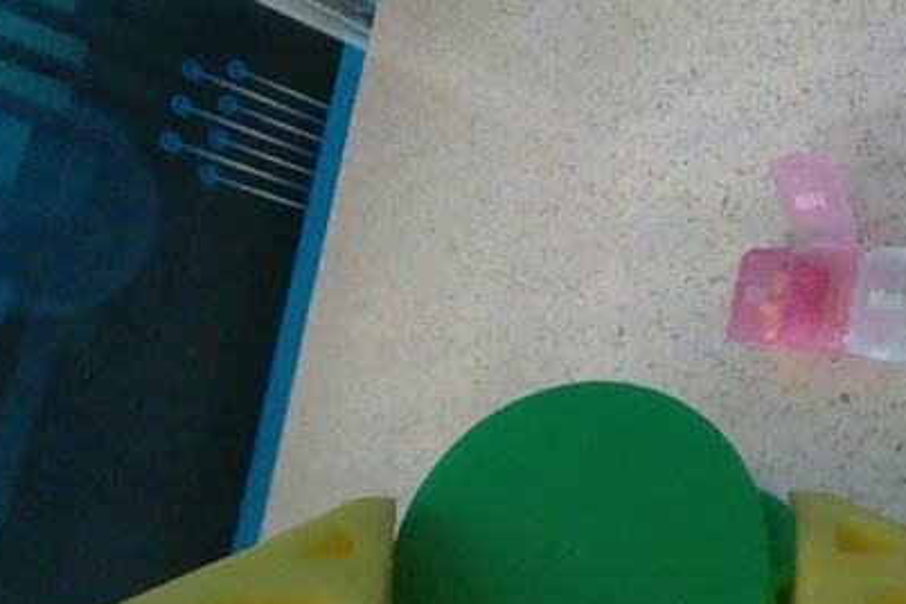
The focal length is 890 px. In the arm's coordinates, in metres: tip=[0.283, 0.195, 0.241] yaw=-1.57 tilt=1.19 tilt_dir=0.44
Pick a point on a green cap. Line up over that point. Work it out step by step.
Green cap: at (596, 555)
Where the gripper would land: (595, 553)
Gap right in the image ≈ 0.010 m
Gap up in the image ≈ -0.003 m
Image right, in the arm's axes = (cos(yaw), sin(yaw)) = (cos(-1.57), sin(-1.57)) = (0.001, -1.000)
Image up, in the arm's axes = (-sin(yaw), cos(yaw)) = (1.000, 0.001)
Move = gap right × image right + gap up × image up = 0.010 × (0.001, -1.000) + (-0.003) × (1.000, 0.001) = (-0.003, -0.010) m
Goal = tip + move = (0.283, 0.195) + (-0.003, -0.010) = (0.280, 0.185) m
Distance to move = √((-0.003)² + (-0.010)²) = 0.010 m
Already lined up (within 0.02 m)? 0.010 < 0.02, so yes
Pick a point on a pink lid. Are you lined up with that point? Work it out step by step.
Pink lid: at (807, 181)
Where the gripper would land: (595, 553)
Gap right in the image ≈ -0.077 m, ignoring height (the point only appears right of the landing spot because of the viewpoint)
Gap up in the image ≈ 0.165 m
Image right, in the arm's axes = (cos(yaw), sin(yaw)) = (cos(-1.57), sin(-1.57)) = (0.001, -1.000)
Image up, in the arm's axes = (-sin(yaw), cos(yaw)) = (1.000, 0.001)
Move = gap right × image right + gap up × image up = -0.077 × (0.001, -1.000) + 0.165 × (1.000, 0.001) = (0.165, 0.077) m
Goal = tip + move = (0.283, 0.195) + (0.165, 0.077) = (0.448, 0.272) m
Distance to move = √(0.165² + 0.077²) = 0.182 m
Lined up (within 0.02 m)? 0.182 ≥ 0.02, so no
